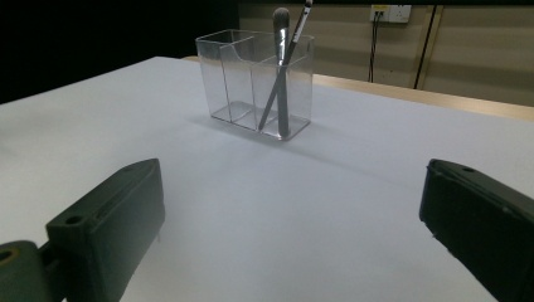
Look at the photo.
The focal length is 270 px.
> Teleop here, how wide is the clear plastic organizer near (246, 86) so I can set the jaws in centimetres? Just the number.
13.1
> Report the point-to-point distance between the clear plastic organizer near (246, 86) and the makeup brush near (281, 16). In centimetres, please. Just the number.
8.6
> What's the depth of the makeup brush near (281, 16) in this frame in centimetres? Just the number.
30.0
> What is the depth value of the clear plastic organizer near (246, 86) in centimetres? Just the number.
29.9
